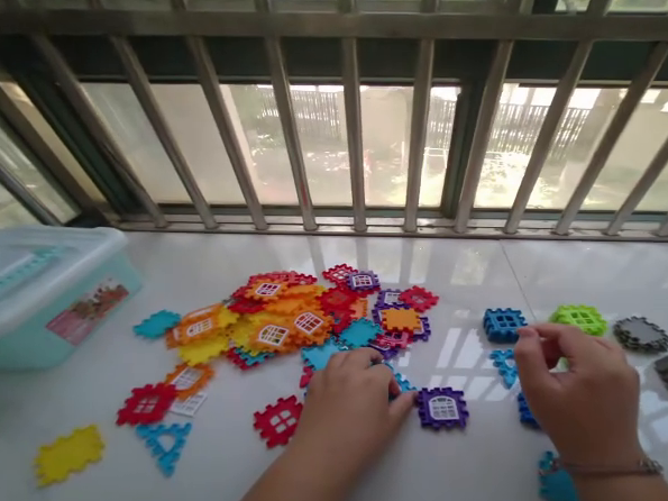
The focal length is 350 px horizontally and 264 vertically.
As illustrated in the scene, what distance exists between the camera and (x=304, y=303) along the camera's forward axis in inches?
19.84

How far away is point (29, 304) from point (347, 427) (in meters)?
0.395

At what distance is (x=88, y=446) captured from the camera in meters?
0.396

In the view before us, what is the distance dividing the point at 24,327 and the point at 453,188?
65.4 centimetres

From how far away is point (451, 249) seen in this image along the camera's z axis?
78.4cm

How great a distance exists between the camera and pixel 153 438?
0.392 m

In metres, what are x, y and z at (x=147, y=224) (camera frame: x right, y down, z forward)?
(-0.364, -0.068, 0.764)

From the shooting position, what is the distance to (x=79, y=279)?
50.1cm

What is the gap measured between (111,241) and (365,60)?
55.9cm

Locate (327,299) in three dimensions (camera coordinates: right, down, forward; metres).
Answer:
(-0.007, 0.100, 0.538)

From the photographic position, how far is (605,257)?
656 mm

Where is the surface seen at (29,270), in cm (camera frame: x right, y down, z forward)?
(-35.6, 3.3, 47.5)

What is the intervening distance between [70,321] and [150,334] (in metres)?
0.093

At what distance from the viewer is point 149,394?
1.428 feet

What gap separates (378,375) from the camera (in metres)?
0.348

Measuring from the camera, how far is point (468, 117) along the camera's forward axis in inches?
21.18
